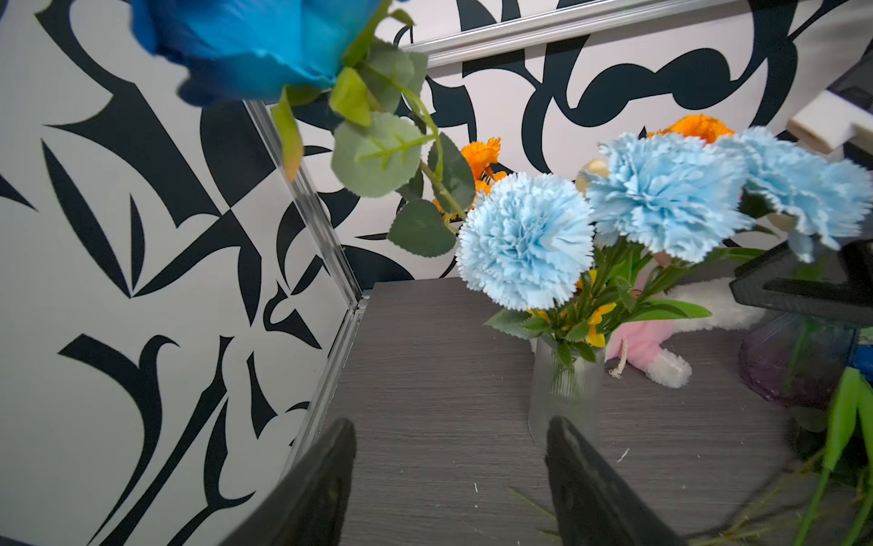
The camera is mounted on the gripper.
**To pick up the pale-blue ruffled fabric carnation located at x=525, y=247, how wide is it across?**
The estimated width of the pale-blue ruffled fabric carnation located at x=525, y=247 is 6.5 cm.

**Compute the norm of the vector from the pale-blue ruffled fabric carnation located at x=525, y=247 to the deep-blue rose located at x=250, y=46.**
The vector from the pale-blue ruffled fabric carnation located at x=525, y=247 to the deep-blue rose located at x=250, y=46 has a length of 11.9 cm.

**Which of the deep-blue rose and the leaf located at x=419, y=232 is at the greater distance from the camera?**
Depth comparison of the deep-blue rose and the leaf located at x=419, y=232: the farther is the leaf.

